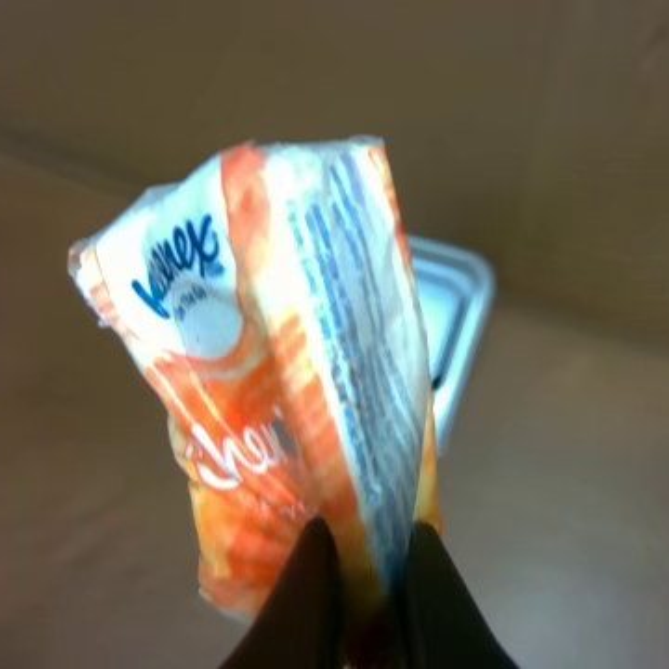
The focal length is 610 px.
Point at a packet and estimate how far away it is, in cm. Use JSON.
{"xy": [242, 277], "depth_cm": 7.9}
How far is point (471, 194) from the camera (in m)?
0.377
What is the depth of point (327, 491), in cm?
8.0
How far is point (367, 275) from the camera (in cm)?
8.8
